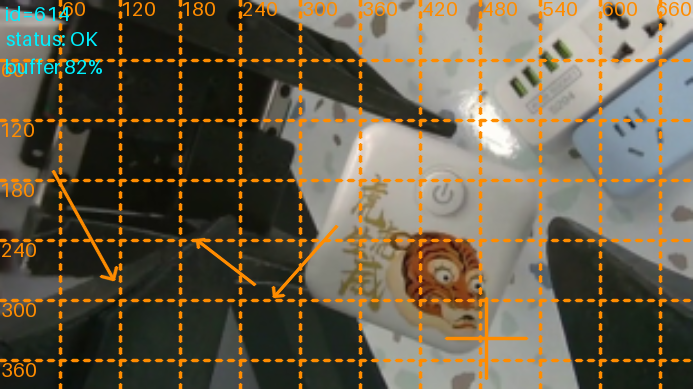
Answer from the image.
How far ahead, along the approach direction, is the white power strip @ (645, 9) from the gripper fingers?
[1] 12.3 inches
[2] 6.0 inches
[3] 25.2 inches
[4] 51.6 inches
[2]
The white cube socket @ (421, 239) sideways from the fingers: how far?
Right by 0.3 inches.
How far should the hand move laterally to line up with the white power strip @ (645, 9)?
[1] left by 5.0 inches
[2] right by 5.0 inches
[2]
